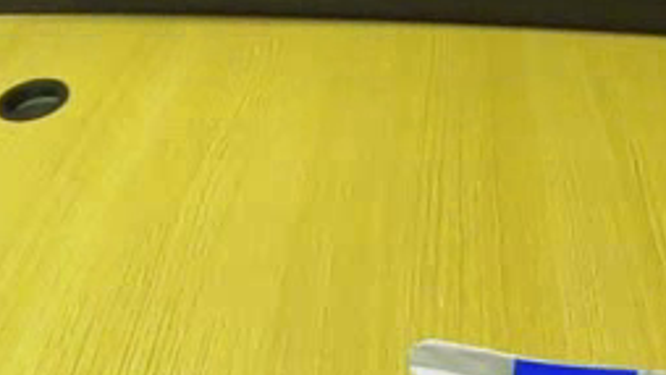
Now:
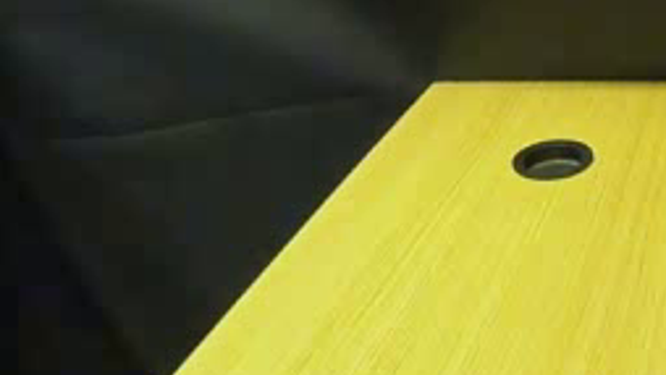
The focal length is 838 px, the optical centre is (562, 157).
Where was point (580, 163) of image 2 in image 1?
[56, 103]
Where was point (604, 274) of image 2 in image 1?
[35, 216]
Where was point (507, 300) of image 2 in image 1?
out of view
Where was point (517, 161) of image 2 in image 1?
[2, 100]
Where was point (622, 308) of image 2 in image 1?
[36, 258]
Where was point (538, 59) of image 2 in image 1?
out of view
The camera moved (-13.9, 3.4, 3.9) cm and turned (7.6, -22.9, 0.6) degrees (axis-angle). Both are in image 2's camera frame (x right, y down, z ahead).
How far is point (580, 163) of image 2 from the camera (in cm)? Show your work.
Match in image 1: (56, 103)
Lens distortion: too large to triangulate
Depth by eye ≈ 55.3 cm
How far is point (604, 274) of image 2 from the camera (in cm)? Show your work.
Match in image 1: (35, 216)
Lens distortion: too large to triangulate
Depth by eye ≈ 43.4 cm
